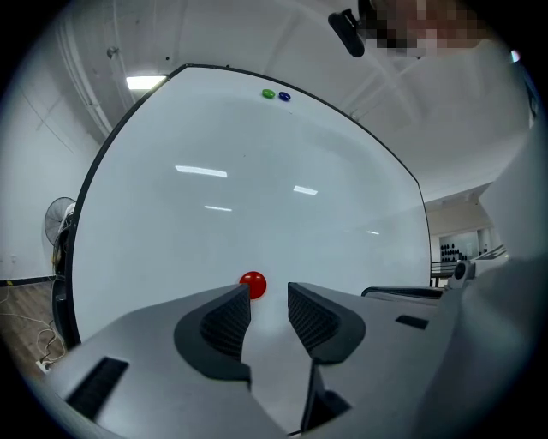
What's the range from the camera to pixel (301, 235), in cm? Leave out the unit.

16.6

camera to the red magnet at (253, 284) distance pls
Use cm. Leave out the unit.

13.1

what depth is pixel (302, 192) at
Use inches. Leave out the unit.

7.2

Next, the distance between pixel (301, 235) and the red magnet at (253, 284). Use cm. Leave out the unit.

8.5

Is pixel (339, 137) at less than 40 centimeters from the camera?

Yes

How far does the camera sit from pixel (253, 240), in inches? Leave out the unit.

5.7

